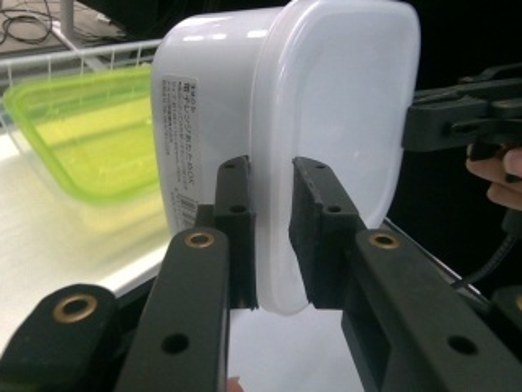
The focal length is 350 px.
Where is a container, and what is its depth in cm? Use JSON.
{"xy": [283, 82], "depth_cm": 11.4}
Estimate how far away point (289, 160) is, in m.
0.12
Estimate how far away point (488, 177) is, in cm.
23.3
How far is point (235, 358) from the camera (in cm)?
40.3
